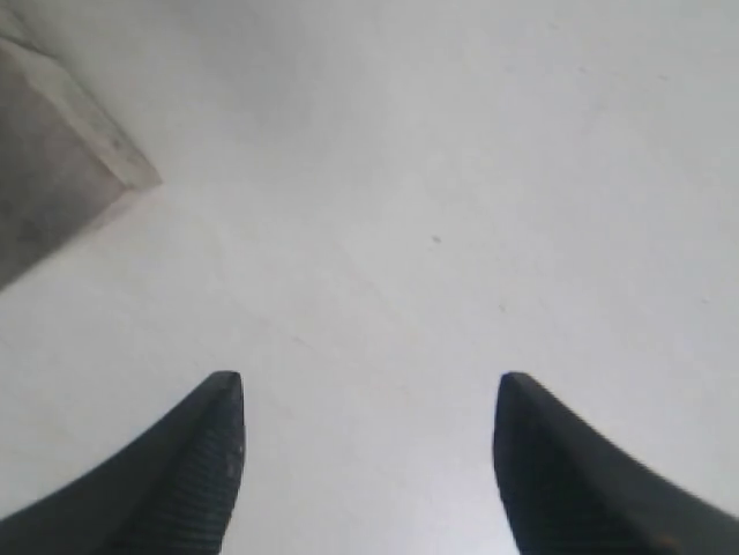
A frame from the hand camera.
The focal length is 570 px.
Q: So how far away from us is the surface at column 428, row 424 in this picture, in cm? Roughly is fine.
A: 18
Q: So how far away from us is the surface at column 258, row 406 in this picture, in cm? Roughly is fine.
A: 17
Q: So how far away from us is the surface at column 573, row 369 in this picture, in cm? Roughly is fine.
A: 19
Q: So how far away from us is the surface at column 42, row 517 in this picture, in cm? Roughly is fine.
A: 7
Q: So how far away from us is the surface at column 61, row 239 in this picture, in cm? Roughly is fine.
A: 12
Q: So how far away from us is the surface at column 415, row 498 in this picture, in cm? Roughly is fine.
A: 19
Q: What's the distance to the surface at column 183, row 66 from the camera position, in cm? Roughly is fine.
A: 15
